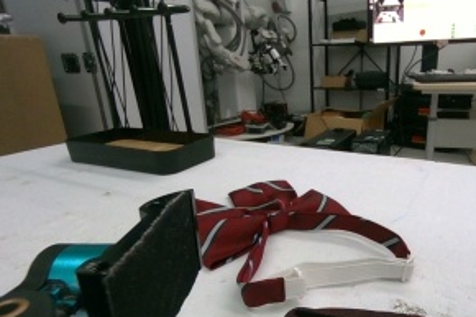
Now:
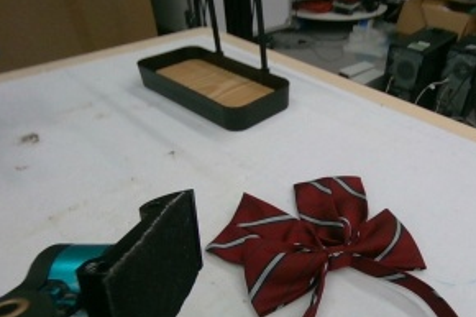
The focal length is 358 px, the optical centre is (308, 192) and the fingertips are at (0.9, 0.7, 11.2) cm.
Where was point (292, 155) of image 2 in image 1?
[224, 180]
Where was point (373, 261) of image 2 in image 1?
[307, 213]
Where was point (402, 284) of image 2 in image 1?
[336, 227]
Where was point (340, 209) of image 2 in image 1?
[272, 198]
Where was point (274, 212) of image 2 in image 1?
[216, 206]
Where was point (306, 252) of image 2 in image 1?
[246, 217]
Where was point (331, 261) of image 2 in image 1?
[269, 220]
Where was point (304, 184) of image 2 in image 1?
[238, 191]
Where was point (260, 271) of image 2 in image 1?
[206, 235]
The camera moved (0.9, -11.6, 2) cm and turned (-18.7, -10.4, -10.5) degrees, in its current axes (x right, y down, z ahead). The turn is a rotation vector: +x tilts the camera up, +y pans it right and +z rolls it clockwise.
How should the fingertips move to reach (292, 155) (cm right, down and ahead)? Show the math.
Same point in image 1: (224, 180)
Lens distortion: small
With the camera's turn undone = (224, 180) rotated by (18.7, 10.4, 10.5) degrees = (302, 49)
Disparity in y = 49 - 155 = -106 px
Pixels from centre = 49 - 192 = -143 px
Depth = (focal length * move down - pixels from centre * move ahead) / disparity = (358 * (-11.6) - (-143) * 2) / (-106) = (-4152.8 - (-286)) / (-106) = -3866.8 / (-106) = 36.5 cm
Right of the camera = (x - centre x) * depth / focal length = (292 - 308) * 36.5 / 358 = -1.6 cm
Down from the camera = (y - centre y) * depth / focal length = (155 - 192) * 36.5 / 358 = -3.8 cm
From the fingertips = (right, down, depth) - fingertips = (-1.6, -3.8, 36.5) - (0.9, 0.7, 11.2) = (-2.5, -4.5, 25.3) cm
If I closed now, would that point be between the fingertips? no
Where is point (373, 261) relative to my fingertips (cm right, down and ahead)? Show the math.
Same point in image 1: (307, 213)
Lens distortion: small
With the camera's turn undone = (307, 213) rotated by (18.7, 10.4, 10.5) degrees = (381, 99)
Disparity in y = 99 - 261 = -162 px
Pixels from centre = 99 - 192 = -93 px
Depth = (focal length * move down - pixels from centre * move ahead) / disparity = (358 * (-11.6) - (-93) * 2) / (-162) = (-4152.8 - (-186)) / (-162) = -3966.8 / (-162) = 24.5 cm
Right of the camera = (x - centre x) * depth / focal length = (373 - 308) * 24.5 / 358 = 4.4 cm
Down from the camera = (y - centre y) * depth / focal length = (261 - 192) * 24.5 / 358 = 4.7 cm
From the fingertips = (right, down, depth) - fingertips = (4.4, 4.7, 24.5) - (0.9, 0.7, 11.2) = (3.5, 4.0, 13.3) cm
If I closed now, would that point be between the fingertips? no
